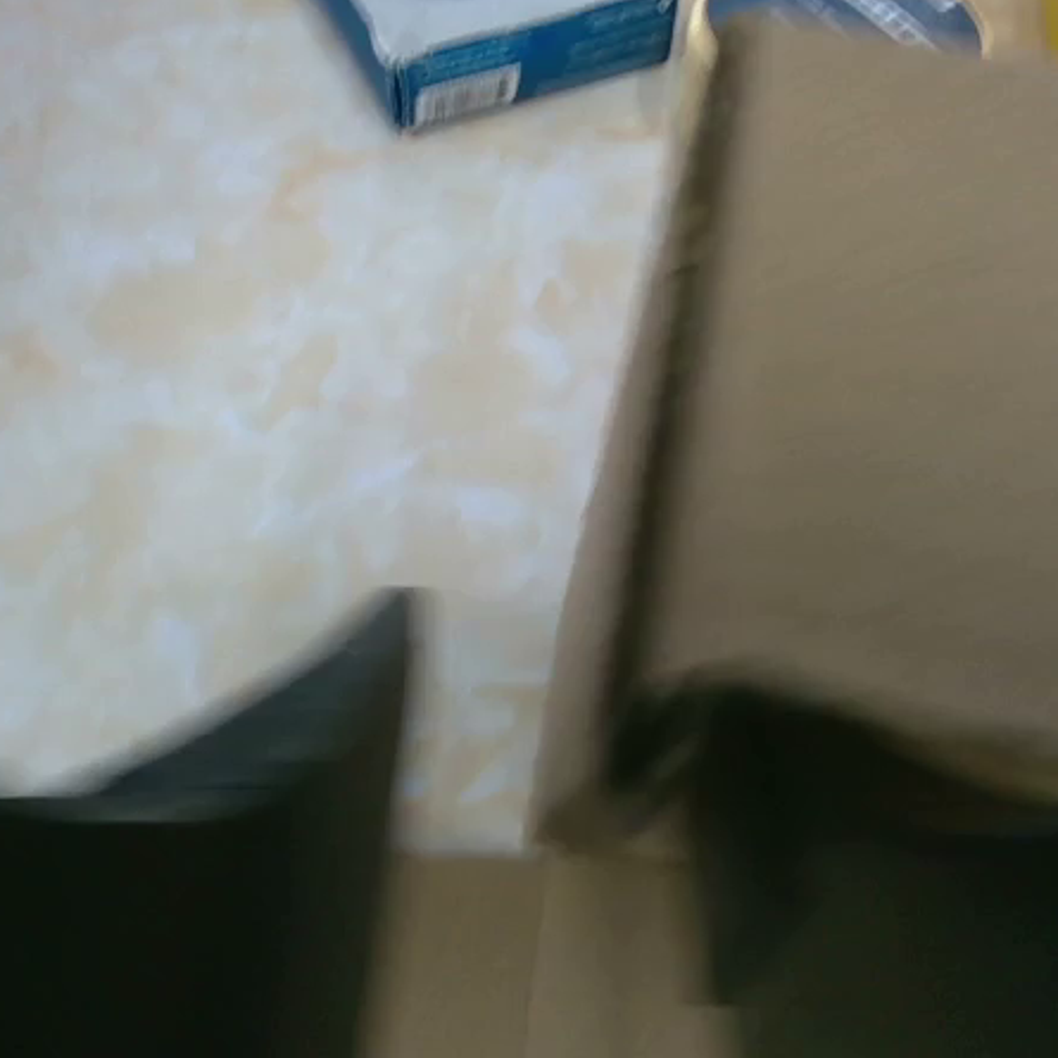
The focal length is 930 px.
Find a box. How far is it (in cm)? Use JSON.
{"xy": [574, 10], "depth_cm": 32.2}
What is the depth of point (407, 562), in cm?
25.2
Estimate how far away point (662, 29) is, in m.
0.344
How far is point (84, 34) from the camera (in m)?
0.363
